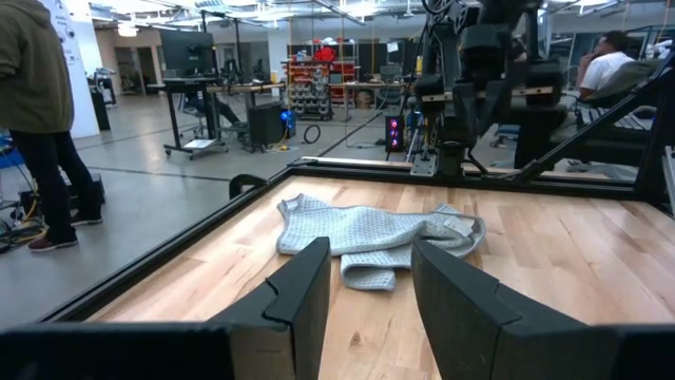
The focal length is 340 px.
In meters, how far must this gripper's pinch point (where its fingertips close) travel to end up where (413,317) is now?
0.264

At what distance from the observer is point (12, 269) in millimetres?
1857

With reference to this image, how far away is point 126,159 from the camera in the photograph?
3.545m

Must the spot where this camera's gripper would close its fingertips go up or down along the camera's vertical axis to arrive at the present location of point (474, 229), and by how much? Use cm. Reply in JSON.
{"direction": "down", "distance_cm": 3.3}

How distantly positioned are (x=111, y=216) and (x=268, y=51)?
3.109 metres

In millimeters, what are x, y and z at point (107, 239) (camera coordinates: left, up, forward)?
(1459, -283, 2115)

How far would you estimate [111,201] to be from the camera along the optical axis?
2624 millimetres

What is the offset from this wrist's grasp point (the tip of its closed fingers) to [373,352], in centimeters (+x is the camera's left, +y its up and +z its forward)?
(-2.0, -12.3, 19.6)

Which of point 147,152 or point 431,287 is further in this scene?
point 147,152

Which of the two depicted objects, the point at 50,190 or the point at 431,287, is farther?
the point at 50,190

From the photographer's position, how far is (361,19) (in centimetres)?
439.9

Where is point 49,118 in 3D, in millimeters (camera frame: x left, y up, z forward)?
(1526, 393, 1768)

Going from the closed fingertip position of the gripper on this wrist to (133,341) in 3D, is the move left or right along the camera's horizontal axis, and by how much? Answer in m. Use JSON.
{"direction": "left", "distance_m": 0.032}

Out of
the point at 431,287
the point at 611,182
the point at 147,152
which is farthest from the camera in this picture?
the point at 147,152

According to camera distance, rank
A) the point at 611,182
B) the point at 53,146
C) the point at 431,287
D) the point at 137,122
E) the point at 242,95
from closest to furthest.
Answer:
the point at 431,287 → the point at 611,182 → the point at 53,146 → the point at 242,95 → the point at 137,122

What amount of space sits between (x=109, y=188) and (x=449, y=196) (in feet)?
10.213

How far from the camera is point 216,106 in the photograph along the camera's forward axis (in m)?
3.734

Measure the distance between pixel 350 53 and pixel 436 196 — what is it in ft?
13.864

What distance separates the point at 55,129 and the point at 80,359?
2.340m

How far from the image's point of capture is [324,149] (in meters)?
3.588

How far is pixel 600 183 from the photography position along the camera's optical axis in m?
0.661

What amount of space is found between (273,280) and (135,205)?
2.907 meters

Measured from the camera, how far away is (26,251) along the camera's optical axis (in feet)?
6.625

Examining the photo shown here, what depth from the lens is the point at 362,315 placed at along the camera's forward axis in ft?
1.138

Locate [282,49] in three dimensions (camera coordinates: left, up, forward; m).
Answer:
(0.785, 1.947, 4.583)

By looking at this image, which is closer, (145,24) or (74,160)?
(74,160)

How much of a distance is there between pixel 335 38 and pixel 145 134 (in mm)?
2821
